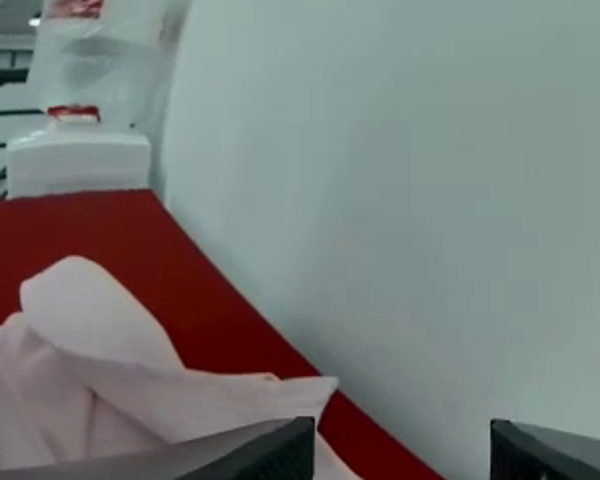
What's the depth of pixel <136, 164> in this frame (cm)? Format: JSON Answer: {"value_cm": 59.8}
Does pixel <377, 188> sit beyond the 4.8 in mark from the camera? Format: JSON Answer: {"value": true}
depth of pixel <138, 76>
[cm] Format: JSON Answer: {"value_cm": 56.9}
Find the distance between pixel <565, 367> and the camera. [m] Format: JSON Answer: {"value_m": 0.106}
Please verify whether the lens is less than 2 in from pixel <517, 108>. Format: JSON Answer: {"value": false}
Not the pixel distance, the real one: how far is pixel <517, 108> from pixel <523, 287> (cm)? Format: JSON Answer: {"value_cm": 9.7}
